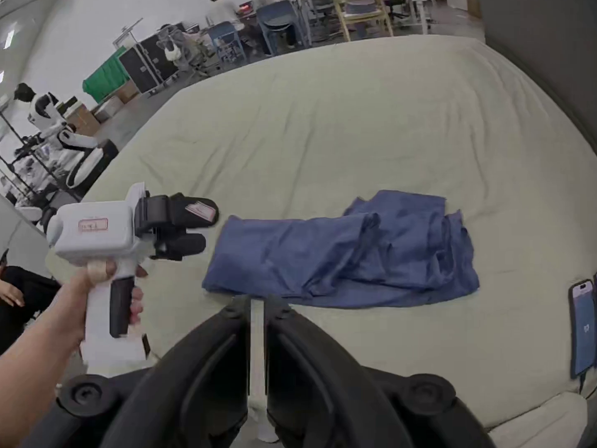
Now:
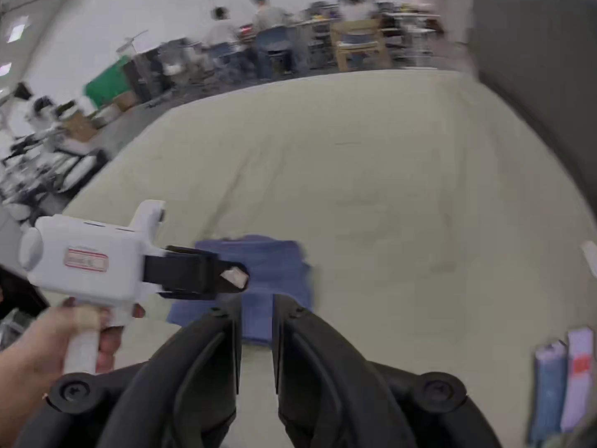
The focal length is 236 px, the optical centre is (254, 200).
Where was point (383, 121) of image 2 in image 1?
[406, 83]
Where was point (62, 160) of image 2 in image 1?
[69, 157]
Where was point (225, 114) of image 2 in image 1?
[240, 88]
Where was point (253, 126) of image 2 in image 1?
[273, 95]
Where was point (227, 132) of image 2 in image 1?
[247, 104]
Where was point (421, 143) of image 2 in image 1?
[446, 103]
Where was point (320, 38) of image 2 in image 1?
[322, 11]
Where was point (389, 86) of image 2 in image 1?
[404, 51]
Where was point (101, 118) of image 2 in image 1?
[104, 112]
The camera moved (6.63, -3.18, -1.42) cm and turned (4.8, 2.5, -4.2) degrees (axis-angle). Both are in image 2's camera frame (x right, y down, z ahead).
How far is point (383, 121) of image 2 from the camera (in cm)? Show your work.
Match in image 1: (406, 83)
Lens distortion: too large to triangulate
Depth by eye: about 63.3 cm
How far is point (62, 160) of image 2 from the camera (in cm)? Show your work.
Match in image 1: (69, 157)
Lens distortion: too large to triangulate
Depth by eye: about 262.6 cm
